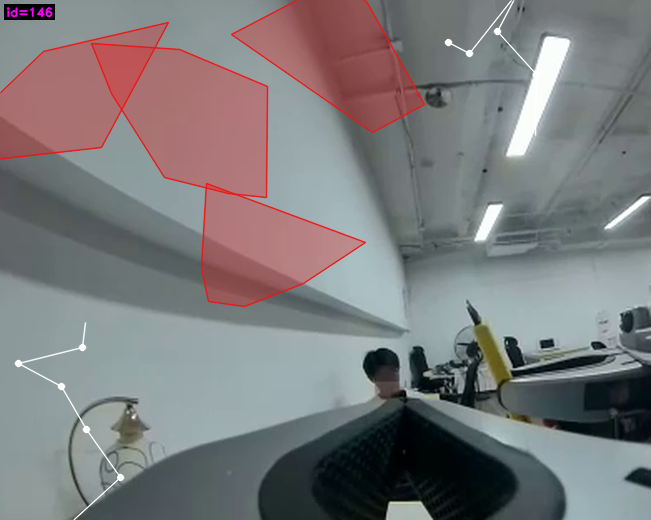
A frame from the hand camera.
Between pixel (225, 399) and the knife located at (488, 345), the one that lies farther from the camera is pixel (225, 399).
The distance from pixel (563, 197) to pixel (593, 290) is 2.33 m.
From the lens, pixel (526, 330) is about 3.70 m away.
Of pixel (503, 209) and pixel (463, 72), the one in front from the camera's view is pixel (463, 72).
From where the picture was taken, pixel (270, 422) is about 0.88 m away.
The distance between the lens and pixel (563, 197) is 2.99 m.
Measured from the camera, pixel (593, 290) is 3.26 m away.
